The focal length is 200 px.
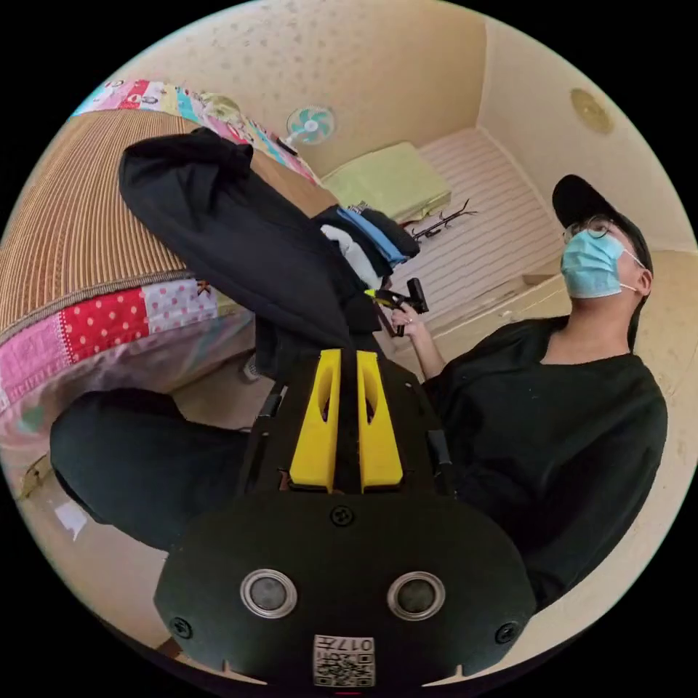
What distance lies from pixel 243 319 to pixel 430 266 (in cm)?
236.9

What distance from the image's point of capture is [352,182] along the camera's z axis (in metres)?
1.73

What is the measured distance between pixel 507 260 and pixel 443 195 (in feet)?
3.60

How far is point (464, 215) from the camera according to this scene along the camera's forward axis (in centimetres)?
182.5

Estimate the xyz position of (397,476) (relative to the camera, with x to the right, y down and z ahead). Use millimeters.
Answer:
(15, 40, 62)

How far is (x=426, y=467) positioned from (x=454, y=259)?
2619mm

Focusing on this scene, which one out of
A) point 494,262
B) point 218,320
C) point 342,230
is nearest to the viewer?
point 218,320

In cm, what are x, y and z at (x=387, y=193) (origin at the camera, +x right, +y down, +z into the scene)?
(36.5, -169.4, 170.3)

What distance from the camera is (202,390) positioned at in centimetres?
71.3

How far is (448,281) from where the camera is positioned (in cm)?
221.5

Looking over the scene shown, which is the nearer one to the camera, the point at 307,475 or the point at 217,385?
the point at 307,475

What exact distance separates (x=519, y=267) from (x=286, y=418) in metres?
2.99

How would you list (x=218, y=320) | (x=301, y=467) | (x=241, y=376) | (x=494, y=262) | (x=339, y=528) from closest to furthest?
1. (x=339, y=528)
2. (x=301, y=467)
3. (x=218, y=320)
4. (x=241, y=376)
5. (x=494, y=262)

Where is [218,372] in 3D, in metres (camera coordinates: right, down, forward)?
(-0.589, 0.067, 0.790)

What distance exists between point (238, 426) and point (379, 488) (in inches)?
36.59

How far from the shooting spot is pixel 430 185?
1578 mm

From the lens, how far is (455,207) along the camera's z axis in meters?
1.82

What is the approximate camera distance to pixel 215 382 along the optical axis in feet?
2.52

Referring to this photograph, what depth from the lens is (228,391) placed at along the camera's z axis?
31.68 inches

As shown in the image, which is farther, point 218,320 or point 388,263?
point 388,263

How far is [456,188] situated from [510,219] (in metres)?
0.75

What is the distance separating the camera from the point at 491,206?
168.1cm

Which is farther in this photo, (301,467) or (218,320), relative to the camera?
(218,320)
